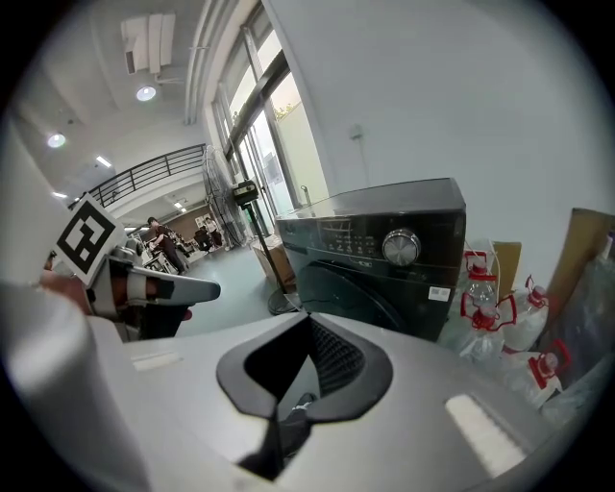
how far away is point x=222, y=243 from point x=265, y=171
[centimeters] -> 310.0
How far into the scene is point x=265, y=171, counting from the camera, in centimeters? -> 235.0
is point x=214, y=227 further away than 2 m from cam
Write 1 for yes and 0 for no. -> 1
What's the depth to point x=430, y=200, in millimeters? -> 216
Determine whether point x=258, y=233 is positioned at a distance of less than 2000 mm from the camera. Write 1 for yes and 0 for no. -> 1
